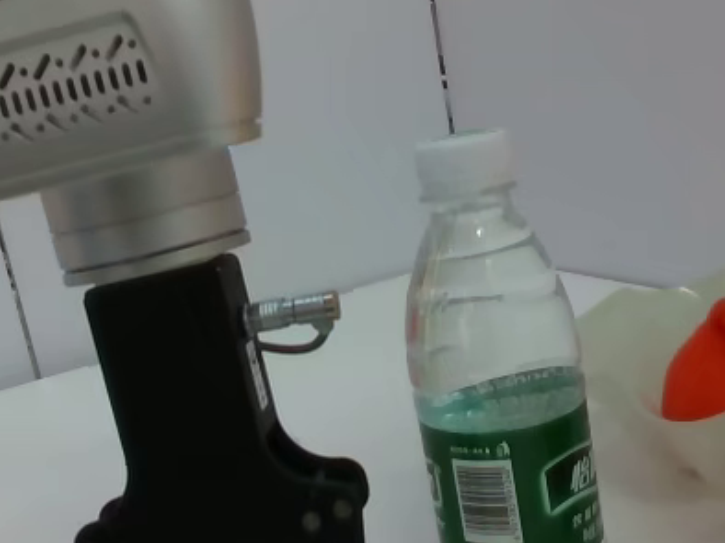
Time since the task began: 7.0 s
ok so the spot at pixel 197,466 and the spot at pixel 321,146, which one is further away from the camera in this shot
spot at pixel 321,146

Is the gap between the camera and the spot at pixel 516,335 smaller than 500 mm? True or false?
true

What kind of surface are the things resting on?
They are on a plain white surface.

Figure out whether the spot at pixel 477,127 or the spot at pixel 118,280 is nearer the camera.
spot at pixel 118,280

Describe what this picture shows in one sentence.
A silver and black robot gripper is next to a clear plastic bottle with a white cap and a green label, with a pale green dish and something red at the right edge.

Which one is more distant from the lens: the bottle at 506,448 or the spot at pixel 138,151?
bottle at 506,448

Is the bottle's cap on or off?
The cap is on.

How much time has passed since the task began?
7.0 s have passed since the task began.

